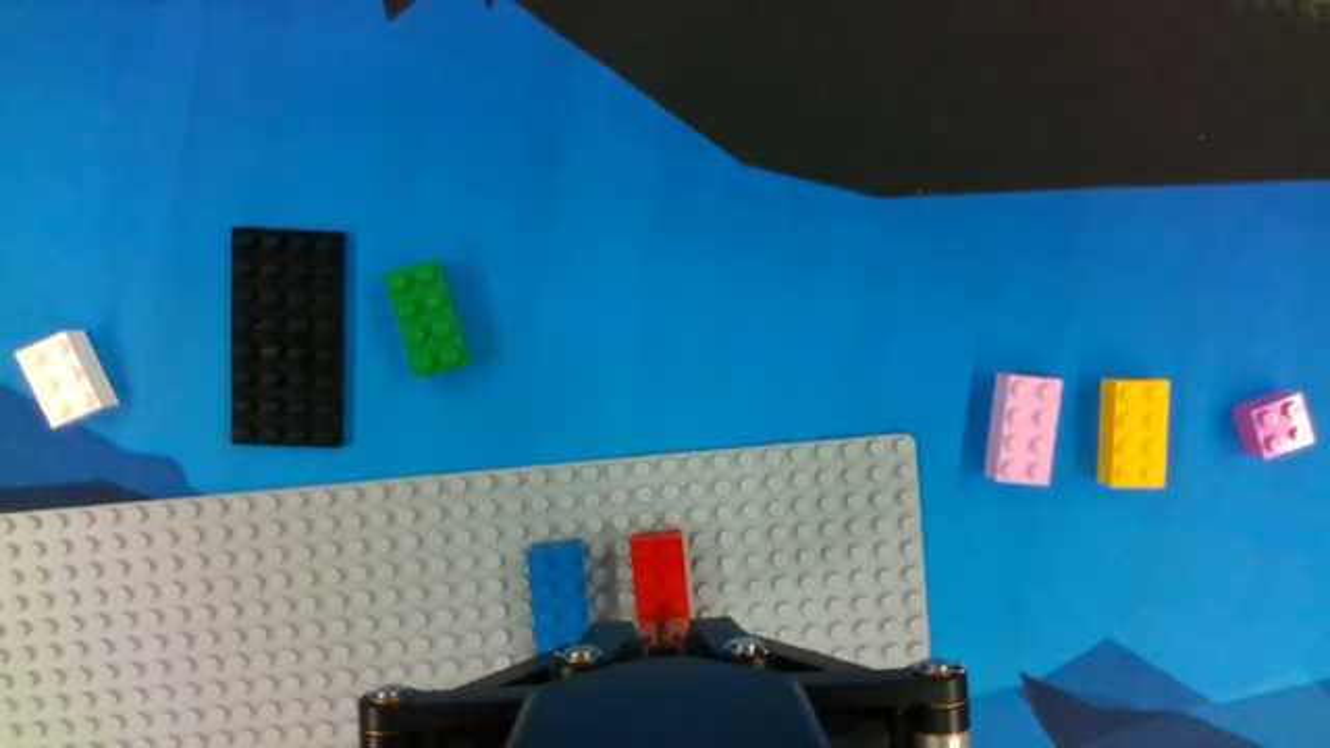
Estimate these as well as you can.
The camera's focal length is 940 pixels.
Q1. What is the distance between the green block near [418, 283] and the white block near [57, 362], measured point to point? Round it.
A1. About 0.11 meters

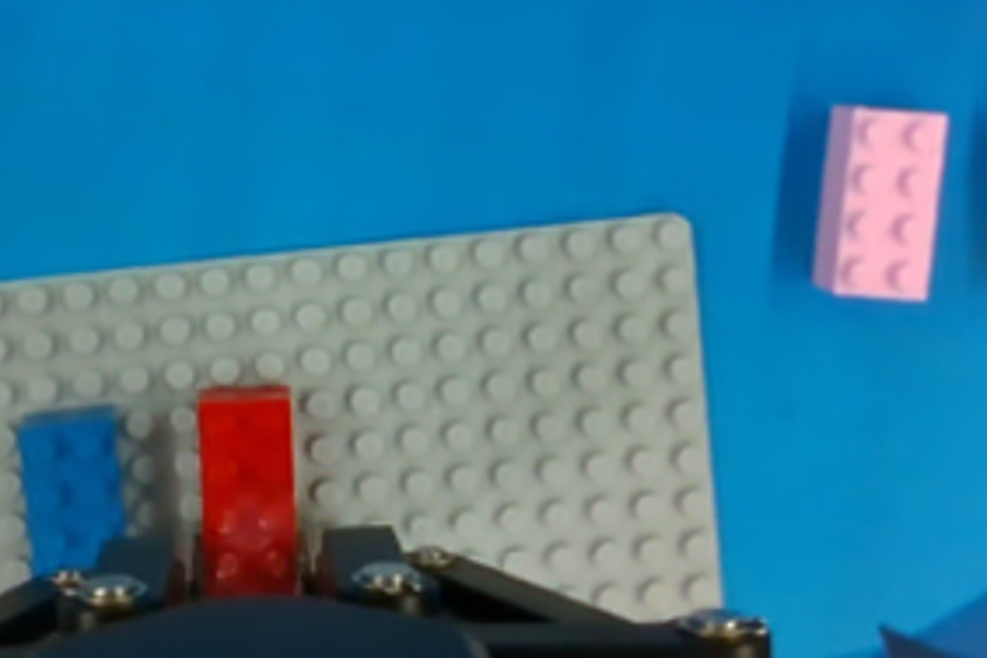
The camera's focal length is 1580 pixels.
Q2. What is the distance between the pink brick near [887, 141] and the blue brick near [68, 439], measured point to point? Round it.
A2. About 0.15 meters

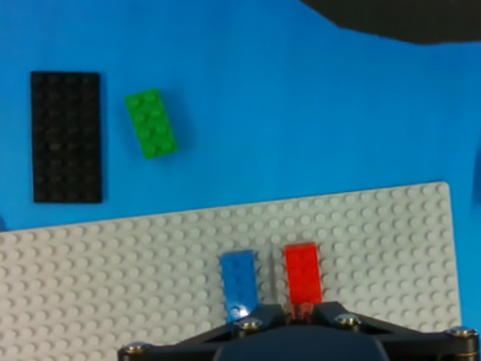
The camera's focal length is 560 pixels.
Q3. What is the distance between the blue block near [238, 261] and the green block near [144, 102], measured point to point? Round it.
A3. About 0.09 meters

